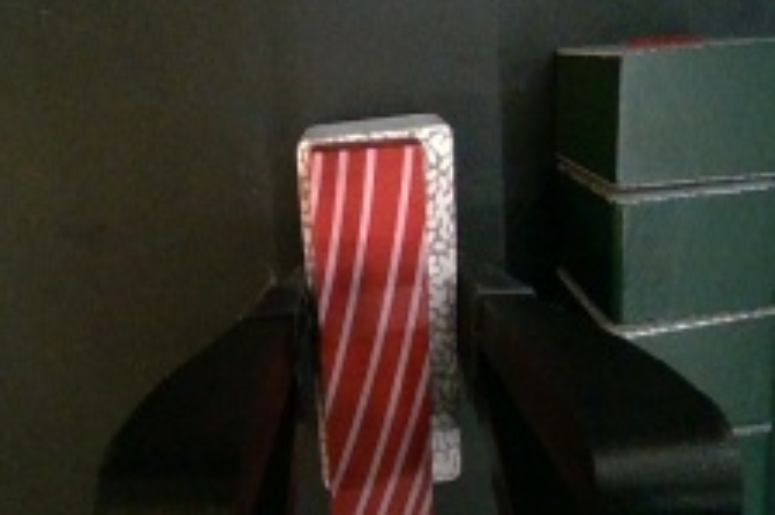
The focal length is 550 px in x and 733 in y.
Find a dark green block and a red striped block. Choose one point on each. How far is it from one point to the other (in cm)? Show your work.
Dark green block: pixel (631, 115), depth ~ 11.1 cm
Red striped block: pixel (368, 202), depth ~ 11.7 cm
Gap in the image plane ~ 5.5 cm
Depth gap = 11.7 - 11.1 = 0.6 cm
Total distance = sqrt(gap in the image plane**2 + depth gap**2) = sqrt(5.5**2 + 0.6**2) = 5.5 cm
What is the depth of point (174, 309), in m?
0.149
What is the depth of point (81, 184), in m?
0.143
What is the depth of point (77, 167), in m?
0.142
